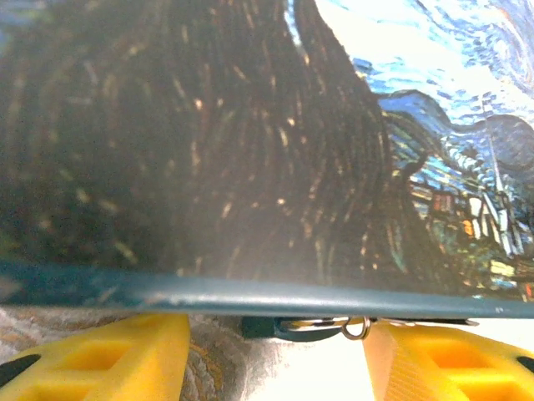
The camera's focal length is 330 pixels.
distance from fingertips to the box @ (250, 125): 2.4 in.
